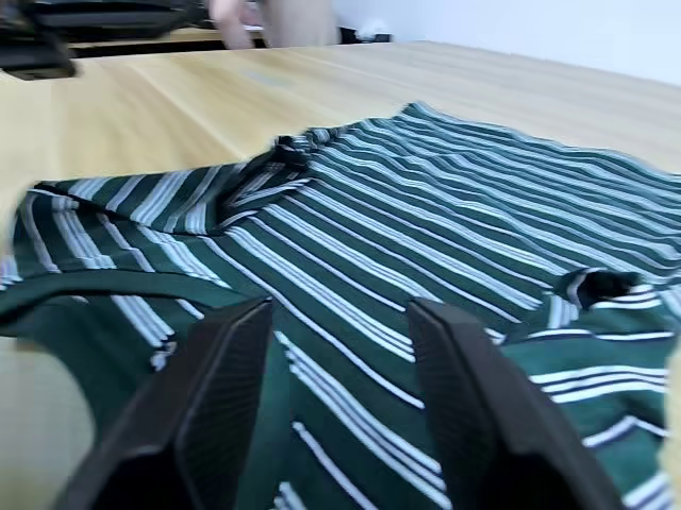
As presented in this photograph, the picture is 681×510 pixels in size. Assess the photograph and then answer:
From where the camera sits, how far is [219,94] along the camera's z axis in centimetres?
45.2

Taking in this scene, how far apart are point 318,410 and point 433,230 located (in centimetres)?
13.8

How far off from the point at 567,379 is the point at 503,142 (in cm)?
27.4

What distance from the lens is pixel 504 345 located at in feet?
0.457

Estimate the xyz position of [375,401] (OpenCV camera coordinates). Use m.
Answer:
(0.013, 0.049, 0.126)

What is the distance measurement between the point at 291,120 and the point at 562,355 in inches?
13.98

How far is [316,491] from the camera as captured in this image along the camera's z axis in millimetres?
105

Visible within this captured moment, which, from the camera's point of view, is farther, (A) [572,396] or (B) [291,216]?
(B) [291,216]

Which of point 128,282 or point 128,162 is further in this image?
point 128,162

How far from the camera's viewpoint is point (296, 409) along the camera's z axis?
0.124m

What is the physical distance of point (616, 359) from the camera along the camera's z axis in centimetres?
12.9

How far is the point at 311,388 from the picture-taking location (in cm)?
13.0

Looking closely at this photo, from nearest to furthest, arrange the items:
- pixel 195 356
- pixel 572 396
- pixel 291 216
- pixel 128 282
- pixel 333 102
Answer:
pixel 195 356 < pixel 572 396 < pixel 128 282 < pixel 291 216 < pixel 333 102

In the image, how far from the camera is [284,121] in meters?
0.371

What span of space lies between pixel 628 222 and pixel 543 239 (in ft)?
0.231

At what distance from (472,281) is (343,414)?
0.102m

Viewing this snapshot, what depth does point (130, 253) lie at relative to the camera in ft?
0.609

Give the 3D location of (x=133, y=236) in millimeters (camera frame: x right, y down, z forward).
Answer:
(-126, -25, 197)

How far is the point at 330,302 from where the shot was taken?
164mm

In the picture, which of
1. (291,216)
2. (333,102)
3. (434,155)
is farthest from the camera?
(333,102)

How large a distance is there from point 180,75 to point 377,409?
0.625m

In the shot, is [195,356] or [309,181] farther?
[309,181]

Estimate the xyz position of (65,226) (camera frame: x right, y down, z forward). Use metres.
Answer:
(-0.168, -0.031, 0.197)
